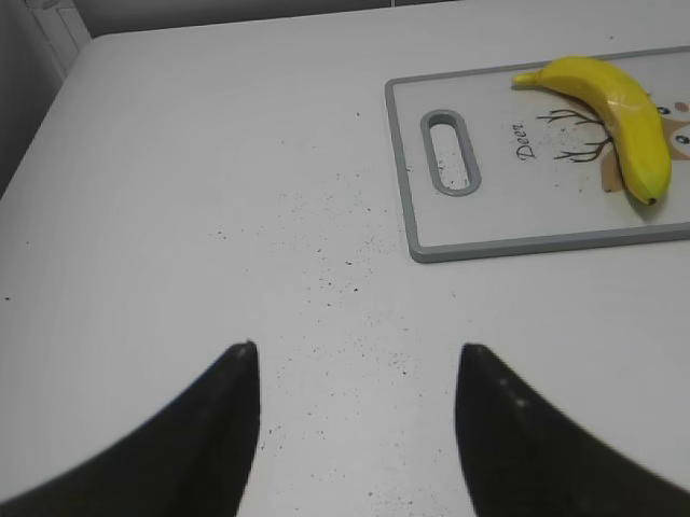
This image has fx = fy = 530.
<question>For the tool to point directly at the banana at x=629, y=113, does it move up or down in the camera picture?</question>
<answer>up</answer>
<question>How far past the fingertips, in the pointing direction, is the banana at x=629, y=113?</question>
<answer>338mm</answer>
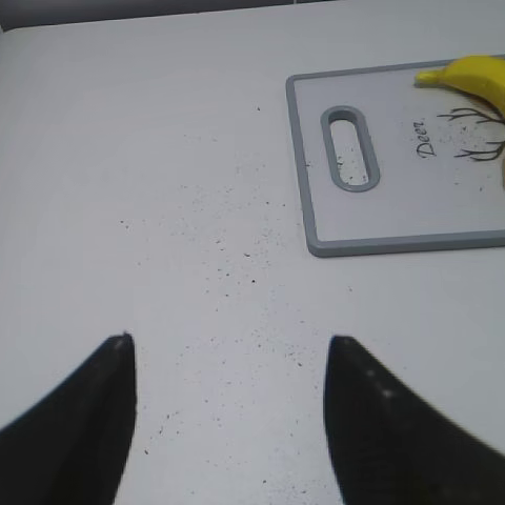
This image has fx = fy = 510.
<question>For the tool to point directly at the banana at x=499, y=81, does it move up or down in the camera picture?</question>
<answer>up</answer>
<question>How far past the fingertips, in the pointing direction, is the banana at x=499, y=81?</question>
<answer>366mm</answer>
